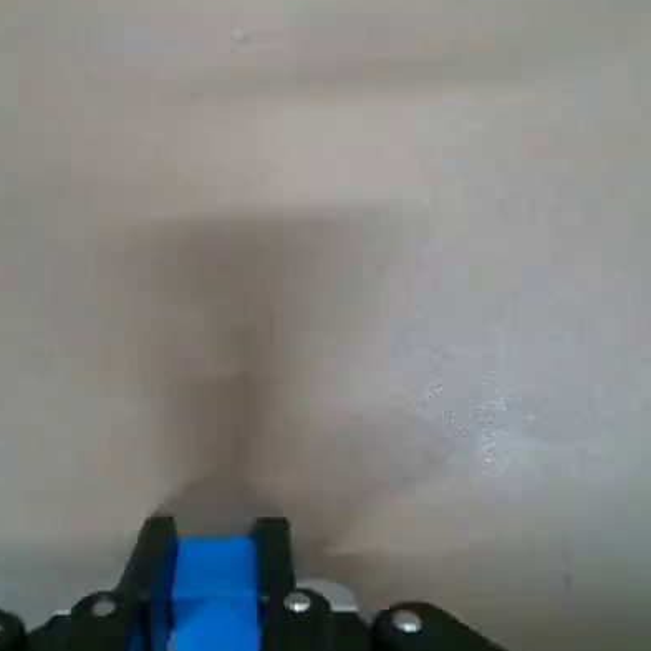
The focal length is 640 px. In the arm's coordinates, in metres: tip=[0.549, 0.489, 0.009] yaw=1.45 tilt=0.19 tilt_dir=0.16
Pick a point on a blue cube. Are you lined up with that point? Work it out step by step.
Blue cube: pixel (212, 612)
Going straight down, the gripper lands at: (223, 545)
Error right in the image ≈ -0.001 m
Error up in the image ≈ 0.003 m
Image right, in the arm's axes = (cos(yaw), sin(yaw)) = (cos(1.45), sin(1.45)) = (0.121, 0.993)
Image up, in the arm's axes = (-sin(yaw), cos(yaw)) = (-0.993, 0.121)
Move = error right × image right + error up × image up = -0.001 × (0.121, 0.993) + 0.003 × (-0.993, 0.121) = (-0.003, -0.001) m
Target = tip + move = (0.549, 0.489) + (-0.003, -0.001) = (0.546, 0.488) m
Length of the move = √((-0.003)² + (-0.001)²) = 0.003 m
Lined up (within 0.02 m)? 0.003 < 0.02, so yes
